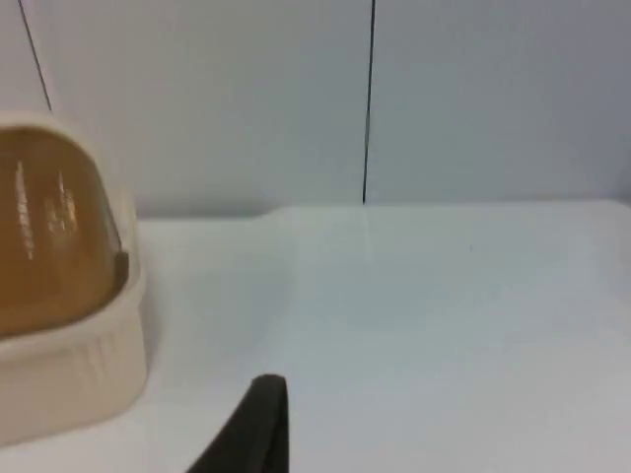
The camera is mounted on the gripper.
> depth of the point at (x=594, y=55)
734mm
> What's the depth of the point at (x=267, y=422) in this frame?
93mm
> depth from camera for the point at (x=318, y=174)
829mm
